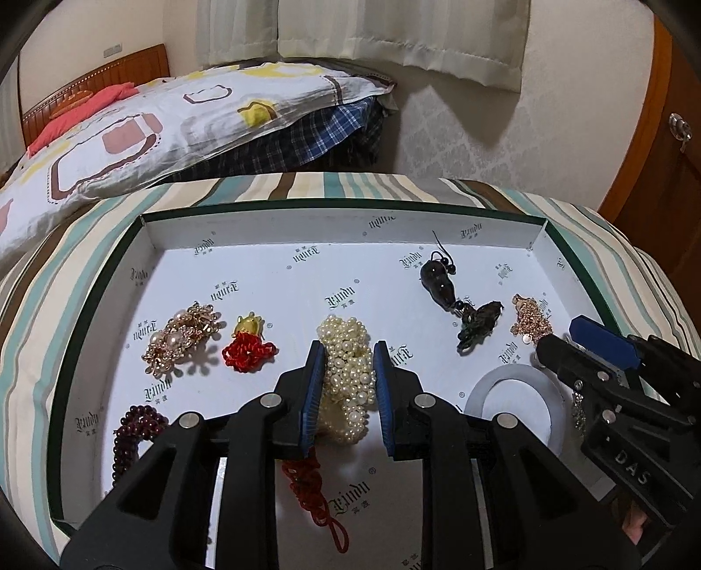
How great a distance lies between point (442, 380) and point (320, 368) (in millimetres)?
68

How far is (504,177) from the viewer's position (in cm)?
66.1

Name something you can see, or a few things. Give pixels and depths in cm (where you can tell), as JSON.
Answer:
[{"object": "dark gourd pendant", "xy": [438, 280], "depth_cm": 15.8}, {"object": "gold-and-pearl brooch", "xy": [182, 340], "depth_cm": 12.1}, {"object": "bed", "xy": [153, 127], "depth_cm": 36.1}, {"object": "white bangle", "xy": [512, 394]}, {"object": "cream pearl bracelet", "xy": [348, 376]}, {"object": "white box lid", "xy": [280, 245], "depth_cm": 18.4}]

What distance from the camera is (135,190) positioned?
0.324 meters

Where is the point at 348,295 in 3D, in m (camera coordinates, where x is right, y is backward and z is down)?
(-0.001, -0.161, 0.007)

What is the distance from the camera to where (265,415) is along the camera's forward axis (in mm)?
68

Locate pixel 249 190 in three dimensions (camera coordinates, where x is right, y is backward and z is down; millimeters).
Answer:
(-104, -255, -96)

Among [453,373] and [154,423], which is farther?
[453,373]

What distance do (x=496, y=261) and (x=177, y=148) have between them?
0.513 m

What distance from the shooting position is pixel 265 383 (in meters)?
0.121

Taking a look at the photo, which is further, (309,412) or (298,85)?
(298,85)

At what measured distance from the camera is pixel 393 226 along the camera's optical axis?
0.185 meters

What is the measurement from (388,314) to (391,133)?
84.8cm

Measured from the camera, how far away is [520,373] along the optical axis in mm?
128

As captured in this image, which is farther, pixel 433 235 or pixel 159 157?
pixel 159 157

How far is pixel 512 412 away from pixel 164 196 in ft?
1.243

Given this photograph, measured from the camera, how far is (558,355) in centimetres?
10.9

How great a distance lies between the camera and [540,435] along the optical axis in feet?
0.343
